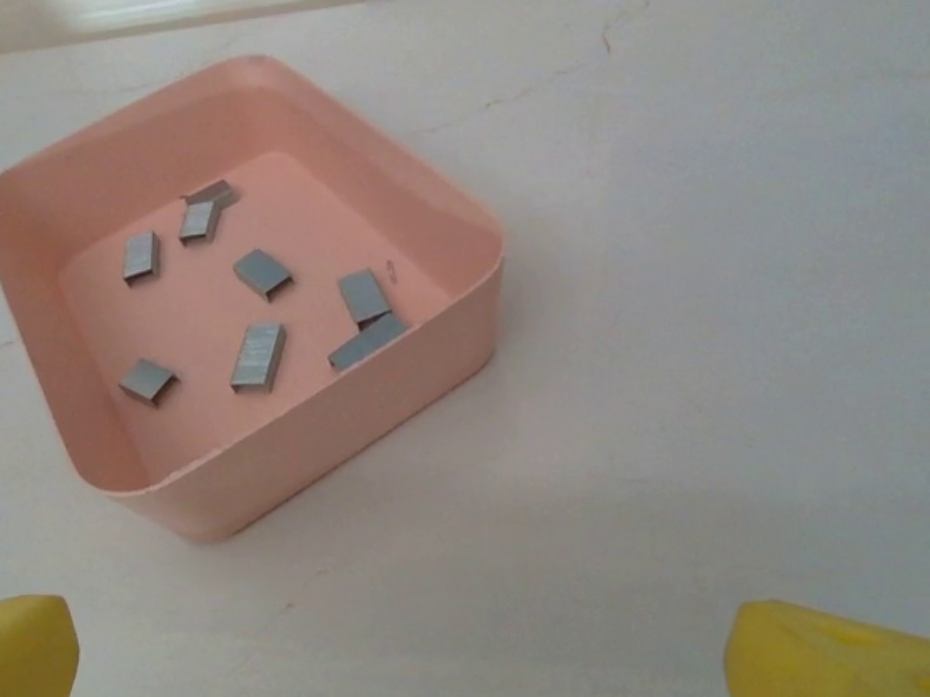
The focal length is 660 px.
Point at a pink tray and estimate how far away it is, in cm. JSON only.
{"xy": [335, 201], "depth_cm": 27.0}
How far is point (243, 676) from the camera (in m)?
0.166
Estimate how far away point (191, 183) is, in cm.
29.5
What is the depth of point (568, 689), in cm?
15.0
